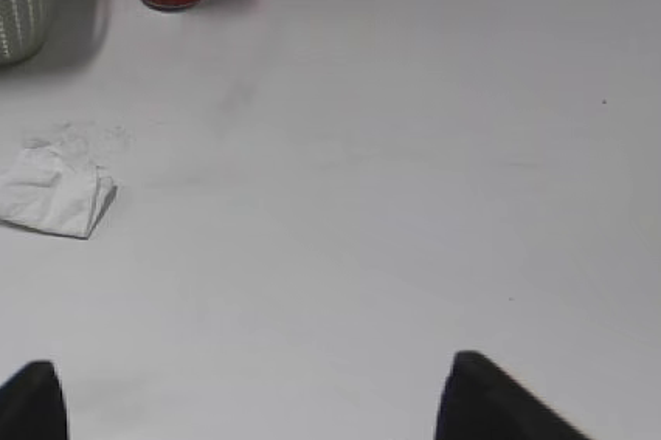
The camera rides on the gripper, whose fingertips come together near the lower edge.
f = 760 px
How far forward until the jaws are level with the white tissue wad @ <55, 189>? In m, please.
Approx. 0.310 m.

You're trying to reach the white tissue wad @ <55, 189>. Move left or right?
Left.

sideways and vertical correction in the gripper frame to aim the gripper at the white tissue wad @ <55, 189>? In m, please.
0.108 m to the left / 0.067 m down.

